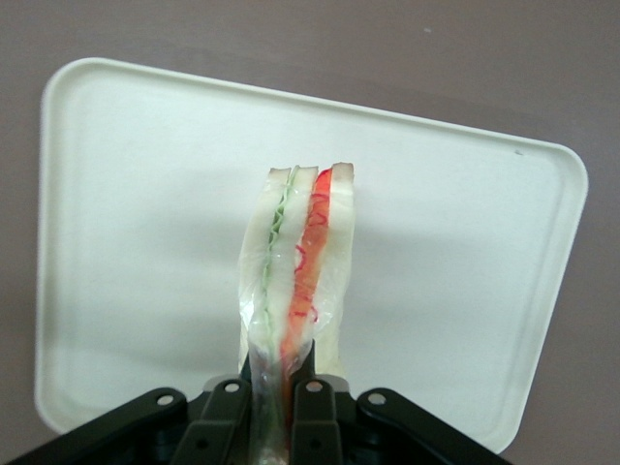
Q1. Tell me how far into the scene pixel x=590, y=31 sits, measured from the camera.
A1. about 26.9 centimeters

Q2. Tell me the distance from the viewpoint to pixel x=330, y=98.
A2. about 25.9 centimeters

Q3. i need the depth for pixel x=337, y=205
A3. about 17.8 centimeters

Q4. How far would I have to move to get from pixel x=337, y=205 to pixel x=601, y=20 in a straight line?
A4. about 25.5 centimeters

